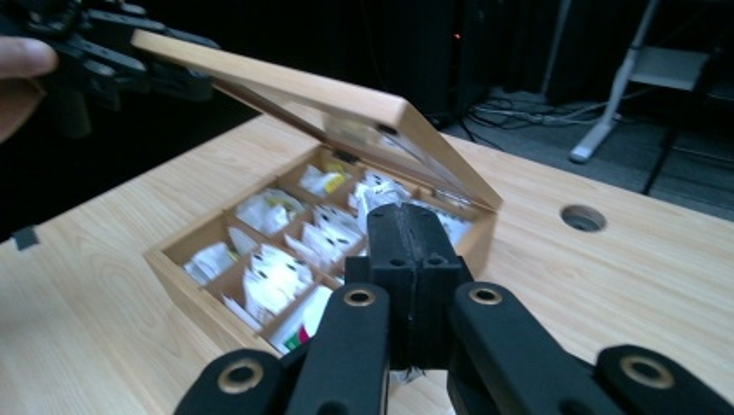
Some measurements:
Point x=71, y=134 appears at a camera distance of thirty-one centimetres.
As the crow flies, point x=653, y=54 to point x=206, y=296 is two hundred seven centimetres.
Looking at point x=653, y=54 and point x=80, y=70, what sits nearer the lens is point x=80, y=70.
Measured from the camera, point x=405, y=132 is seventeen centimetres away.
